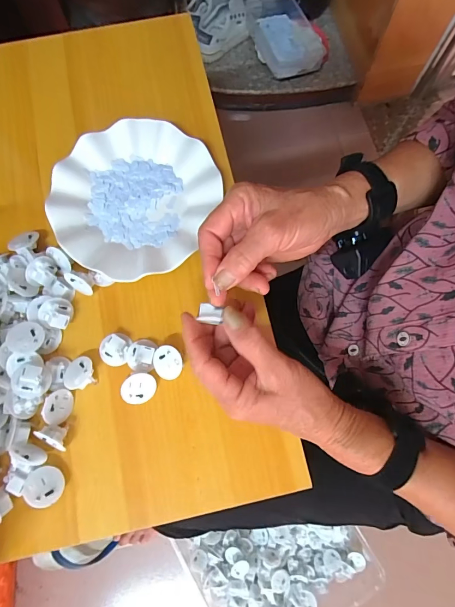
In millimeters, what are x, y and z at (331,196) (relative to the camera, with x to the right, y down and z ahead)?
(86, -88, 296)

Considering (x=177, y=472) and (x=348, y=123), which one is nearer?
(x=177, y=472)

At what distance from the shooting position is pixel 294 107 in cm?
106.3

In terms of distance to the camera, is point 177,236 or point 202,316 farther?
point 177,236

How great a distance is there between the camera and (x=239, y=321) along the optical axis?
0.283m

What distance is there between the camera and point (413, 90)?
3.456 ft

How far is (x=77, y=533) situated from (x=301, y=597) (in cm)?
53.8

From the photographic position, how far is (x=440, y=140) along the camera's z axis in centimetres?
33.9

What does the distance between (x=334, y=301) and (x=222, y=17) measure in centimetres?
98.6

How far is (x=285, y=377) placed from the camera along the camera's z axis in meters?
0.271

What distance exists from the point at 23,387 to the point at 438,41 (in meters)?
1.177

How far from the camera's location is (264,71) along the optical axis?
3.315 ft

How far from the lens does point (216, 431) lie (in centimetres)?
34.9

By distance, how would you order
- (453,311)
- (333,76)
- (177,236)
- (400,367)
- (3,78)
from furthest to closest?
(333,76), (3,78), (177,236), (400,367), (453,311)

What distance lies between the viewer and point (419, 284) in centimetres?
31.3

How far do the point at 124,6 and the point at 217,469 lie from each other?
1114 millimetres

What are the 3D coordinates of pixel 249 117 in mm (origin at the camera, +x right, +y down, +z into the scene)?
(67, -565, 1093)

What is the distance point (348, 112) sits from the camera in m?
1.076

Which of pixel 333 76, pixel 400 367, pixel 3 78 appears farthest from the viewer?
pixel 333 76

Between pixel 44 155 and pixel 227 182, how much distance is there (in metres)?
0.232

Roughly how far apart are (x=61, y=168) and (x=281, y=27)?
38.09 inches

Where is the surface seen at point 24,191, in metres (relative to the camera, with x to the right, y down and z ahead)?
(-0.240, -0.132, 0.424)
